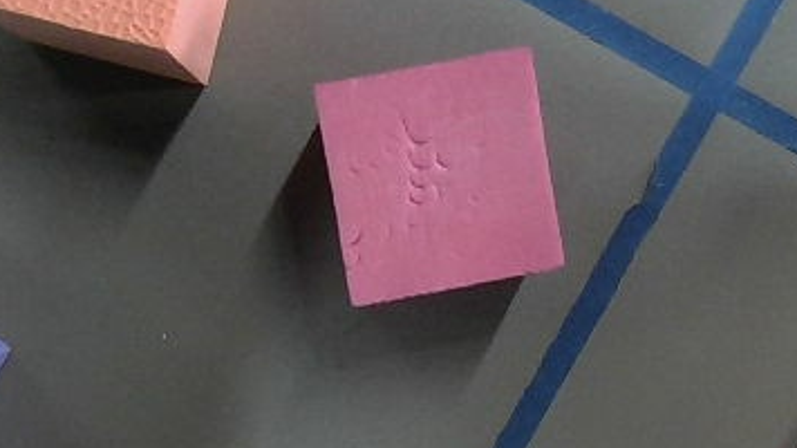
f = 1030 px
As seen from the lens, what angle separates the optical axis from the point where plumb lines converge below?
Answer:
~1°.
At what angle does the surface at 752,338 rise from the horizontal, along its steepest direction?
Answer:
~0°.
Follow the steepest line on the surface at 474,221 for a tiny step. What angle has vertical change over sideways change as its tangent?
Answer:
~1°.
